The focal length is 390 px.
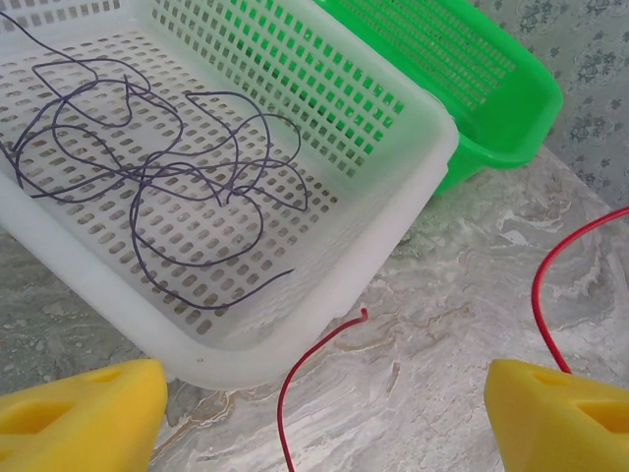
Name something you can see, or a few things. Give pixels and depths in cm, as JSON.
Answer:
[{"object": "worktop", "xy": [442, 325], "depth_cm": 31.7}]

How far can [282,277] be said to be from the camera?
27.6cm

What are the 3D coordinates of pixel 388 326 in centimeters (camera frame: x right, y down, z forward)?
(5.3, 6.9, 29.7)

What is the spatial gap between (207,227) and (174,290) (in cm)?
5.3

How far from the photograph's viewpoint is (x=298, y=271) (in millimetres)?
252

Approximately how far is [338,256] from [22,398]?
0.143 metres

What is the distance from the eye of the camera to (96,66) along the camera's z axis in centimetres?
31.9

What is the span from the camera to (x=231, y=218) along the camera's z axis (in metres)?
0.288

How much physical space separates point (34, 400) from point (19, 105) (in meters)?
0.286

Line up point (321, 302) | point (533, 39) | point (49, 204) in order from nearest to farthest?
point (321, 302) → point (49, 204) → point (533, 39)

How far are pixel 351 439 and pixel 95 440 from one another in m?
0.206

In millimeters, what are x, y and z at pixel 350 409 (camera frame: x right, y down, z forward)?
(20, 113, 252)

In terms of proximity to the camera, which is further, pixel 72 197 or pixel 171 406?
pixel 72 197

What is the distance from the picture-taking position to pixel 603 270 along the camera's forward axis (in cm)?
44.8

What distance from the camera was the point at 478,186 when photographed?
44.4 centimetres

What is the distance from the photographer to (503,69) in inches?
18.35

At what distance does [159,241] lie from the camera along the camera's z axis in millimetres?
257

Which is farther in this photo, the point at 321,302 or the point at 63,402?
the point at 321,302
